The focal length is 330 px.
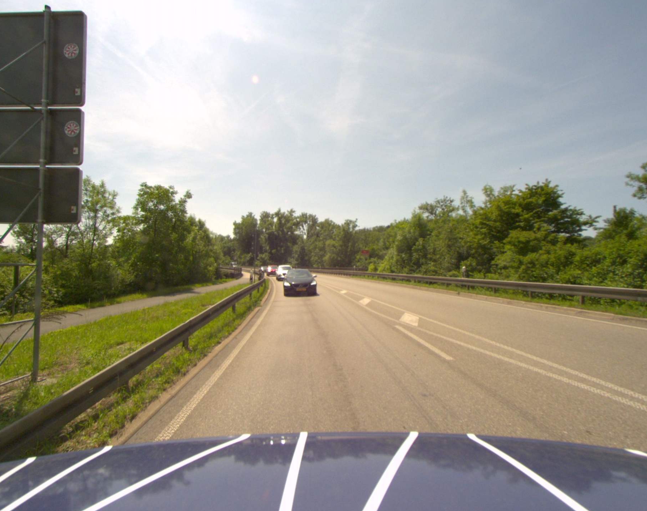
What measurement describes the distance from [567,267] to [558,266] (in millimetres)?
319

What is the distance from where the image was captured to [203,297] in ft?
53.8

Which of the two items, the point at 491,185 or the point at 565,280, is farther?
the point at 491,185

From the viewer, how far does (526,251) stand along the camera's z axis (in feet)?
56.0

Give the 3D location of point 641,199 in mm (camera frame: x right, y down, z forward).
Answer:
(31025, -5382, 34295)

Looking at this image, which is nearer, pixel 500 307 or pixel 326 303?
pixel 500 307

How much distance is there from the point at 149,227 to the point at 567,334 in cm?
2086

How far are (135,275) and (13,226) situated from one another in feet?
49.7

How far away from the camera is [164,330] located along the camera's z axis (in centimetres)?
741

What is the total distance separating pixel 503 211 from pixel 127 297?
22175mm

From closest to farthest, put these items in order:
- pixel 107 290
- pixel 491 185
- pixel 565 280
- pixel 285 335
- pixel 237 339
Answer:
pixel 237 339
pixel 285 335
pixel 565 280
pixel 107 290
pixel 491 185

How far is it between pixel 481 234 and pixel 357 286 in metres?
9.13

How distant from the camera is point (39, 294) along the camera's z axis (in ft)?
41.1

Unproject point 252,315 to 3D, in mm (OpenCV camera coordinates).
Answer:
(-2451, 2063, 10958)

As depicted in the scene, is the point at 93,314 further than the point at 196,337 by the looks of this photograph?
Yes

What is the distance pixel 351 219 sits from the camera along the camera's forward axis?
216 ft

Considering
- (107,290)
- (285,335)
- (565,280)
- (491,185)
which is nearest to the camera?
(285,335)

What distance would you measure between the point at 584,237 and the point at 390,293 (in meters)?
12.3

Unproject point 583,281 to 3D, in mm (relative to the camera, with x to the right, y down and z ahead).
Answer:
(9823, 1009, 13010)

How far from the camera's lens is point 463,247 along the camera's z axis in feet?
71.7

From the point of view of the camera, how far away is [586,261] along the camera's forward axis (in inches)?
519

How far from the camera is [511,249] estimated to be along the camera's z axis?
17974 millimetres

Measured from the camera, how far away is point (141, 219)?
63.0 feet
